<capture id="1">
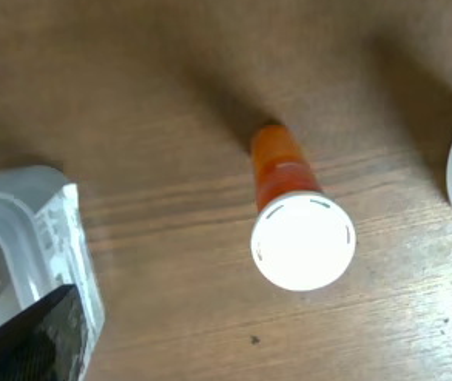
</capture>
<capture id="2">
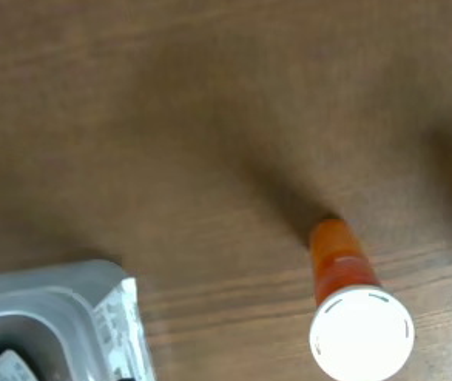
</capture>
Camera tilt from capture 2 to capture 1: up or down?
Down
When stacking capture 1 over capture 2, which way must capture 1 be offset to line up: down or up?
Down
